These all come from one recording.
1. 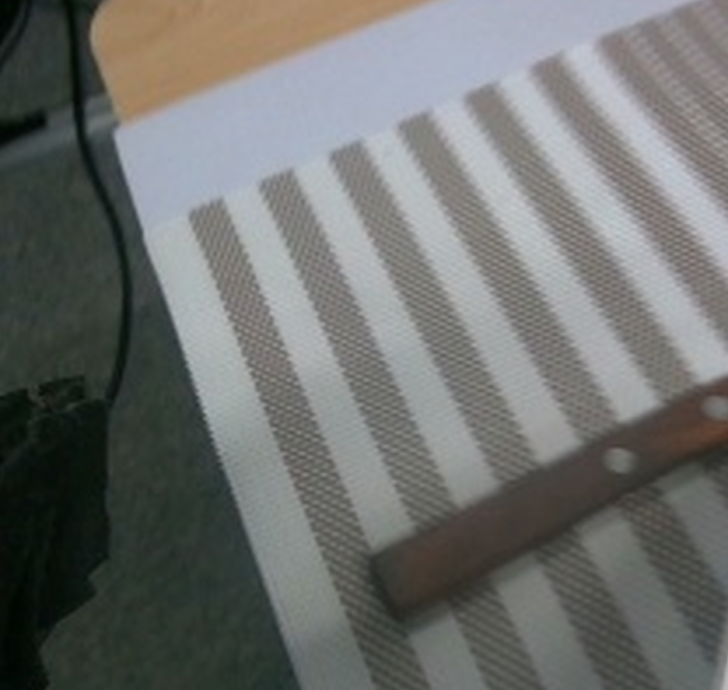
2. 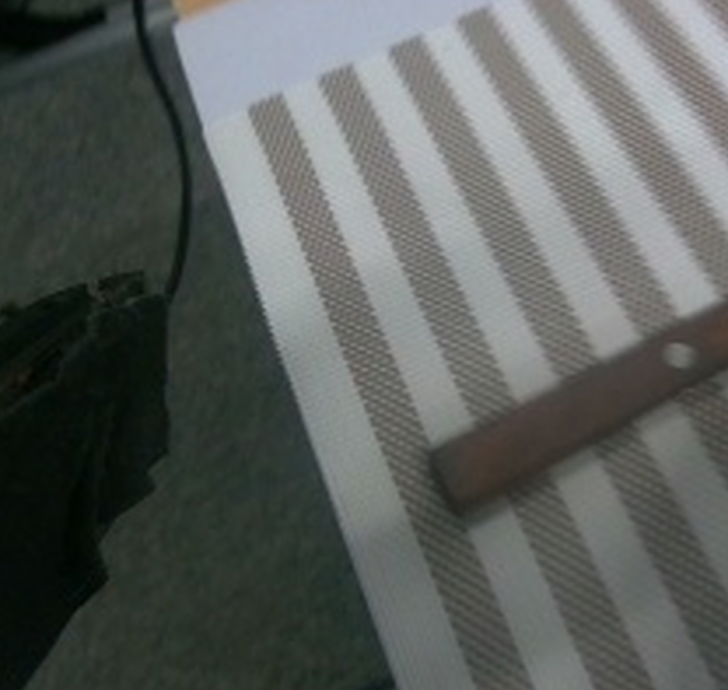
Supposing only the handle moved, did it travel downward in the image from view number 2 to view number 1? yes
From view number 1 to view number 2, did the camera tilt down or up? down
